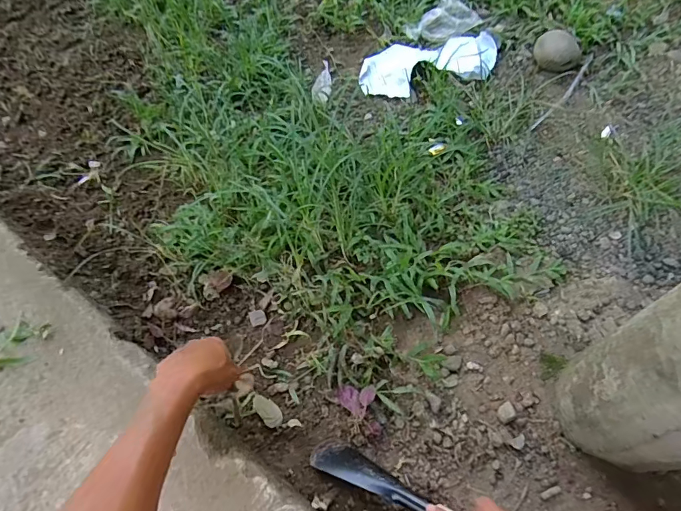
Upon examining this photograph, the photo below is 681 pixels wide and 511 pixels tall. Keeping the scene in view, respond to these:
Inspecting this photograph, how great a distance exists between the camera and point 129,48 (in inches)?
36.04

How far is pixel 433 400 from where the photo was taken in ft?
1.87

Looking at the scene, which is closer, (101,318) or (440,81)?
(101,318)

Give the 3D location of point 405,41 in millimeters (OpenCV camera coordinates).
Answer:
(135, -437, 877)

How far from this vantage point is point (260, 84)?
0.83 m

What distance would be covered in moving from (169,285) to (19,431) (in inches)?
9.73

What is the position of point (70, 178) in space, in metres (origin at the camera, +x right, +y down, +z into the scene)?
(-0.466, -0.133, 0.783)

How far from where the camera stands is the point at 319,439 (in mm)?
569

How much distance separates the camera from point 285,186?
0.70 meters

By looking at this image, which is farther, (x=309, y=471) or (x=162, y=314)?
(x=162, y=314)

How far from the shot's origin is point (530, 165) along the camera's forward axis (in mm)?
749

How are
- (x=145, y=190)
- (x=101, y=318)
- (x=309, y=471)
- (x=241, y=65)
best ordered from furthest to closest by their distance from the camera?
(x=241, y=65)
(x=145, y=190)
(x=101, y=318)
(x=309, y=471)

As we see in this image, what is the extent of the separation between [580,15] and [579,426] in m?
0.78

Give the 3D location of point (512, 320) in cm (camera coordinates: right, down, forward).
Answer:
(25.0, 9.4, 61.2)

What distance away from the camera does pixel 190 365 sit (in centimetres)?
41.2

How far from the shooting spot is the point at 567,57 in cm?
79.5

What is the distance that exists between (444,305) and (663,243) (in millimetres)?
385

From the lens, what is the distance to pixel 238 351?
63.1cm

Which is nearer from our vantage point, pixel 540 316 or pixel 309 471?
pixel 309 471

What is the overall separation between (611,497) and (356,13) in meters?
0.95

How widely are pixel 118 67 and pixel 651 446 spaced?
3.470 ft

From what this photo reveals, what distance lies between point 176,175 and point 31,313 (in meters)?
0.29

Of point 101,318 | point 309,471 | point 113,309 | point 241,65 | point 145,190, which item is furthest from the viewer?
point 241,65
